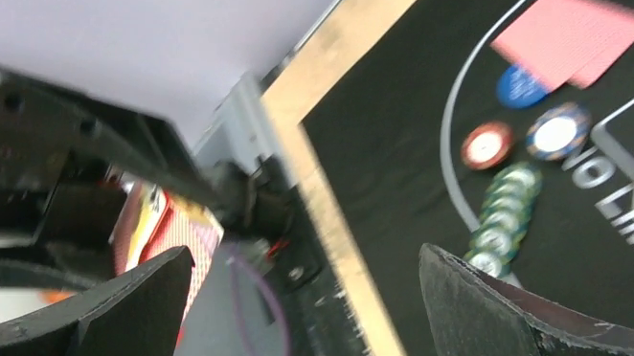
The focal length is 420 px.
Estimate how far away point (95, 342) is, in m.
0.081
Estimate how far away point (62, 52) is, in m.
0.600
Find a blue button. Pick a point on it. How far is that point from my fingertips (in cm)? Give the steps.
Where the fingertips would meet: at (301, 275), depth: about 14.8 cm
Blue button: at (520, 85), depth: about 38.8 cm
Forward = object depth - fingertip depth = 38.8 - 14.8 = 24.0 cm
Right of the fingertips: about 20.3 cm
Down from the fingertips: about -13.6 cm
Total distance = sqrt(forward^2 + right^2 + down^2) = sqrt(24.0^2 + 20.3^2 + (-13.6)^2) = 34.2 cm
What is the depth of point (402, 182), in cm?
46.3
